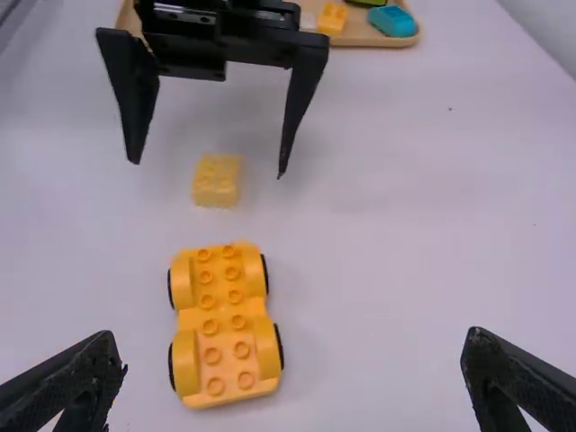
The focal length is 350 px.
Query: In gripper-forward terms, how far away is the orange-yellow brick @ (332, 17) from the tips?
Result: 17.0 inches
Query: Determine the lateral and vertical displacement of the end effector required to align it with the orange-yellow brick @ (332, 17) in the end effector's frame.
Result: 2.0 inches to the right, then 4.3 inches up
